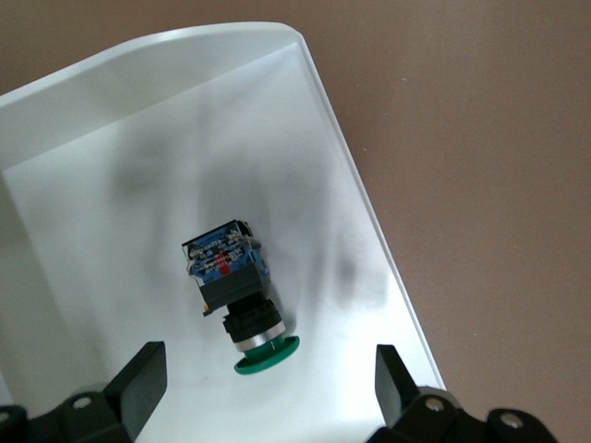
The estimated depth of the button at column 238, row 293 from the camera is 0.186 m.
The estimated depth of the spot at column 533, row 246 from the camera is 0.275 m.
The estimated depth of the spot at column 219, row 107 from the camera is 0.212 m.
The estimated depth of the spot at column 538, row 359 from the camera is 0.276 m.
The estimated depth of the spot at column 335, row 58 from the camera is 0.285 m.
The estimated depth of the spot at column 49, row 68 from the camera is 0.303 m.
